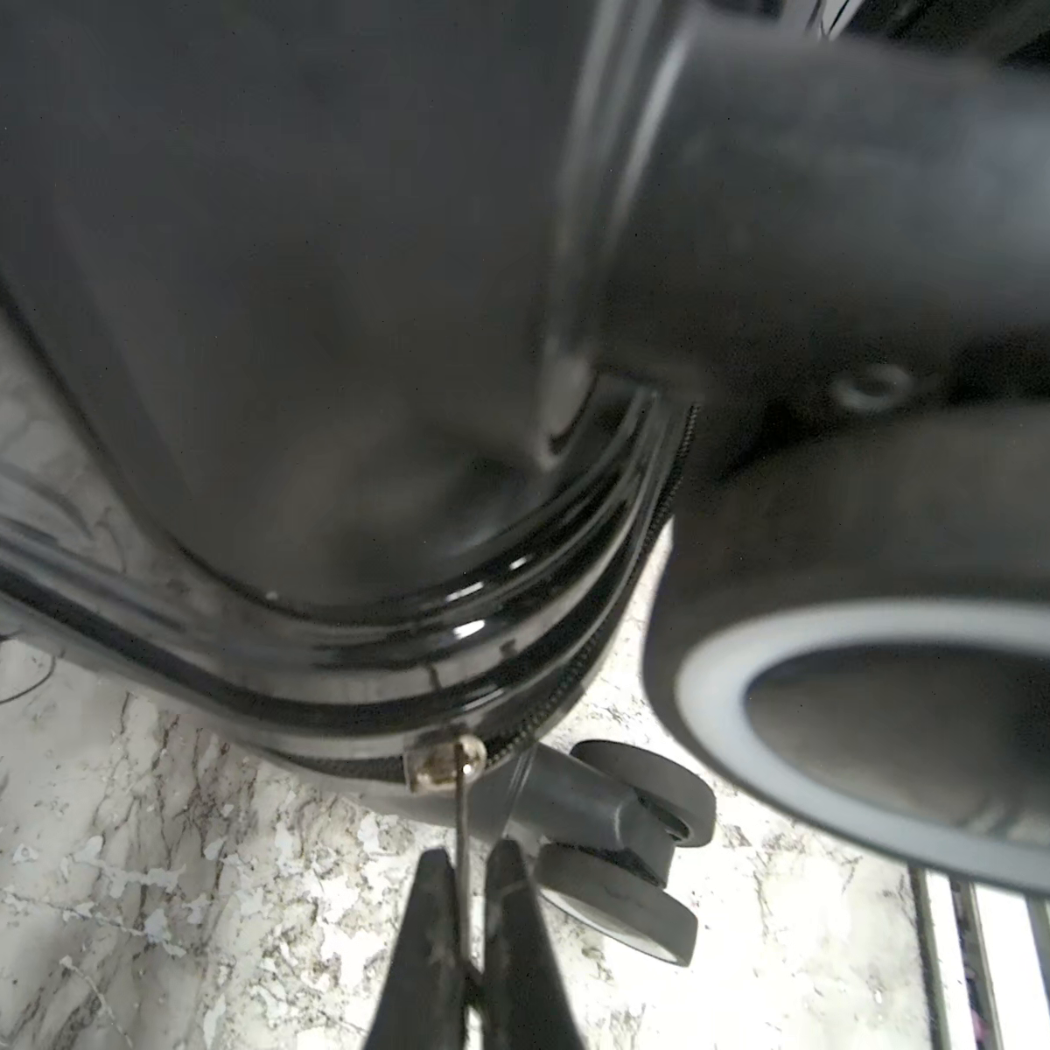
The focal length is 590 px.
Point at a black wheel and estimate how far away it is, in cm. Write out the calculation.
Position in the image: (588, 887)
Endpoints: (601, 931), (631, 874)
Span in pixels = √((631 − 601)² + (931 − 874)²) = 64 px
Actual span ≈ 1.8 cm
Distance = focal length × actual span / span in pixels = 590 × 1.8 / 64 = 16.6 cm
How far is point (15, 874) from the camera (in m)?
0.227
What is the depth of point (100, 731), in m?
0.255
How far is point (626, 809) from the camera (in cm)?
17.7
